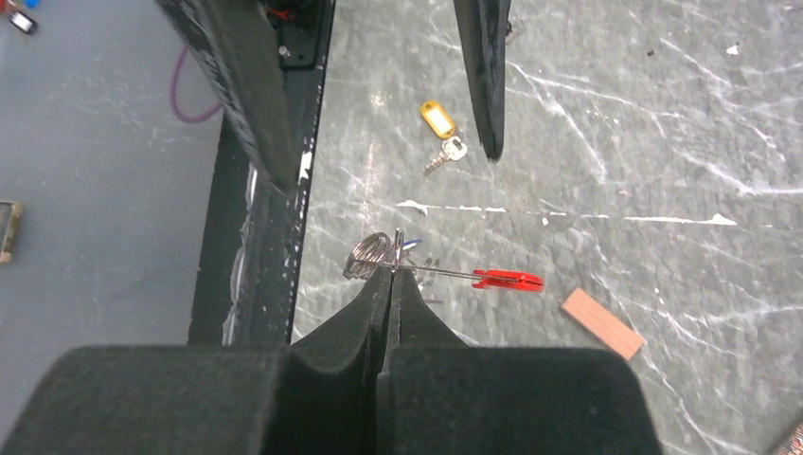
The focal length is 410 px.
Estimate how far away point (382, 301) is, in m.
0.107
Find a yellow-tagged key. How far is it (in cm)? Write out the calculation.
Position in the image: (433, 113)
Edge pixels: (425, 102), (451, 136)
Apparent size = √((451 - 425)² + (136 - 102)²) = 43 px
Real size ≈ 4.9 cm
Distance from the camera = focal length × real size / apparent size = 410 × 4.9 / 43 = 46.7 cm
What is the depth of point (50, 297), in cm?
49.0
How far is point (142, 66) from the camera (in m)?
0.524
